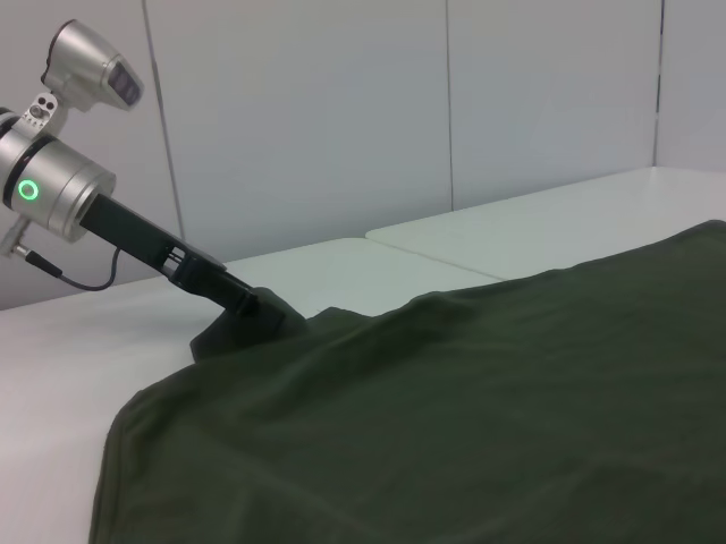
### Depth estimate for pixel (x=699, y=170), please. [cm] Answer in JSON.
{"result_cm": 110.5}

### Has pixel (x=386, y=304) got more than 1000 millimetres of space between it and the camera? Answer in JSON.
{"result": false}

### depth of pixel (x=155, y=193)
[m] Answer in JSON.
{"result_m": 0.813}

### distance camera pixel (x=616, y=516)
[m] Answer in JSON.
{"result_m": 0.318}

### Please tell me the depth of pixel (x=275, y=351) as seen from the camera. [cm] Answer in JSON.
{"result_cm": 50.0}

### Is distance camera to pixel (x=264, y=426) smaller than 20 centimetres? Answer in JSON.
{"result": false}

